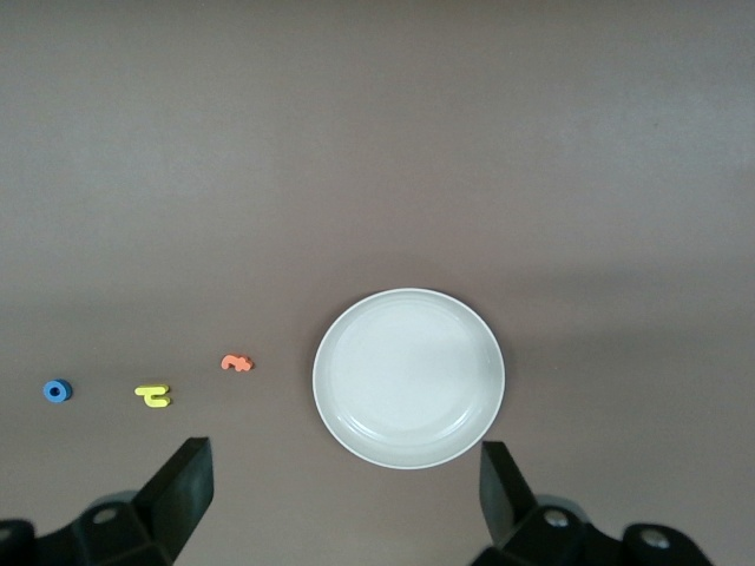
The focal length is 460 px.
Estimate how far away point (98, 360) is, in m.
0.498
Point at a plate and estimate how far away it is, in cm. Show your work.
Location: (409, 374)
Endpoints: (313, 379), (504, 379)
Span in the image = 504 - 313 = 191 px
Real span ≈ 19.9 cm
Depth = focal length · real span / span in the image = 460 · 19.9 / 191 = 47.9 cm
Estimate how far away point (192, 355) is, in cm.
49.5
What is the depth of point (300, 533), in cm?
53.1
